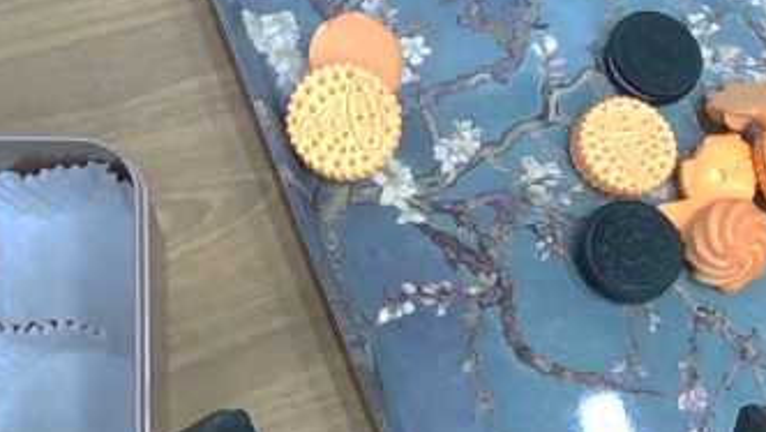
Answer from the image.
Gust hitting the blue blossom-patterned tray at <552, 419> on its outward-facing side: would it move left or right in the photo?
Left.
If the photo were rotated 90 degrees clockwise, which would be further right: the black cookie at <628, 248> or the round orange cookie at <624, 149>?
The round orange cookie.
